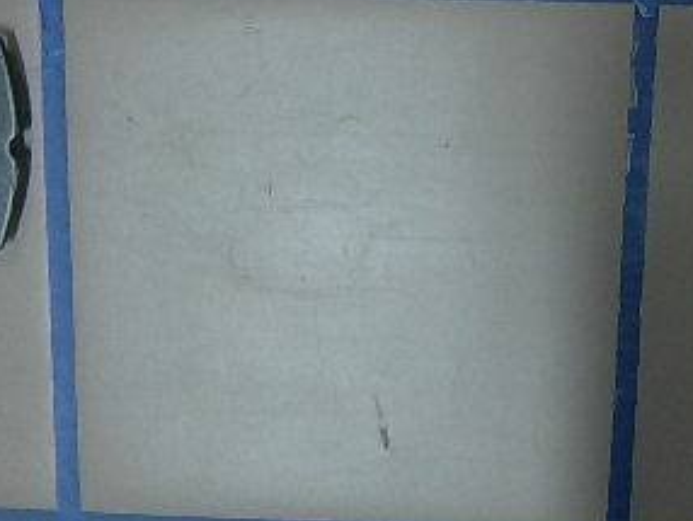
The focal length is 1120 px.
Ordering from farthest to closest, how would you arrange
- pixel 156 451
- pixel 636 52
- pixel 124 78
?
pixel 156 451 > pixel 124 78 > pixel 636 52

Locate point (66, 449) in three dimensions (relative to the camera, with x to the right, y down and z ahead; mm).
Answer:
(-121, 81, 522)

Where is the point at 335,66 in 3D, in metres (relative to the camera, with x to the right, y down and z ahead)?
(-0.005, -0.079, 0.458)

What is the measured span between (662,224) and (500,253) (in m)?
0.069

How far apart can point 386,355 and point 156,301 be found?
0.100 metres

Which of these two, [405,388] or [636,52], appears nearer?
[636,52]

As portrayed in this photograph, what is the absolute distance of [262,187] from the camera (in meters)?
0.476

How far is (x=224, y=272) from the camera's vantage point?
19.26 inches

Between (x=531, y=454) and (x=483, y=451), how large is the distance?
0.83 inches

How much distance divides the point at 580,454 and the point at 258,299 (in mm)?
154

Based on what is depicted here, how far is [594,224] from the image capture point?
45.9 centimetres

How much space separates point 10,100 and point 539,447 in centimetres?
26.3

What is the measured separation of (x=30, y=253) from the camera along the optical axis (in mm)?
499

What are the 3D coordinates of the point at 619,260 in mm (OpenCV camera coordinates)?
(113, 1, 462)

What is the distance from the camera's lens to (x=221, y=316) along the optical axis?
0.495 metres

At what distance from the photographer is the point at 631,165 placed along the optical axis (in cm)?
45.0

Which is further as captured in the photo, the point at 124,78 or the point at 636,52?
the point at 124,78

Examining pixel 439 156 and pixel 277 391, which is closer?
pixel 439 156

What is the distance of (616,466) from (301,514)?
0.460 ft

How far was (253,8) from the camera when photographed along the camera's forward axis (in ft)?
1.498

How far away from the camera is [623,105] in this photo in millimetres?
444

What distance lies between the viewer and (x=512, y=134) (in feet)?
1.491

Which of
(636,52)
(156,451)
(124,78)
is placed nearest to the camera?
(636,52)
